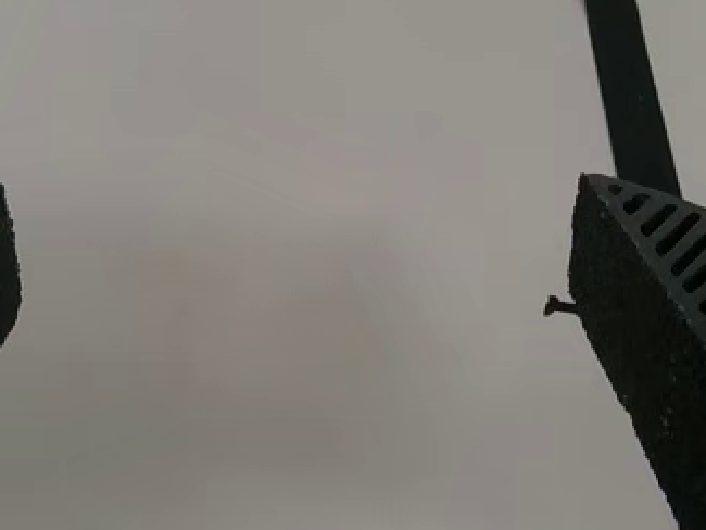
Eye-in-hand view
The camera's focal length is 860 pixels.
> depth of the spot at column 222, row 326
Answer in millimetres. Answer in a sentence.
Seen from the camera, the spot at column 222, row 326 lies at a depth of 306 mm.
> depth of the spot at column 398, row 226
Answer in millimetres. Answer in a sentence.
Seen from the camera, the spot at column 398, row 226 lies at a depth of 329 mm.
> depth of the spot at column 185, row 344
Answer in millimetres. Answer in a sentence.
Seen from the camera, the spot at column 185, row 344 lies at a depth of 302 mm.
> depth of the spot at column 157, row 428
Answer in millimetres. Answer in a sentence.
Seen from the camera, the spot at column 157, row 428 lies at a depth of 285 mm.
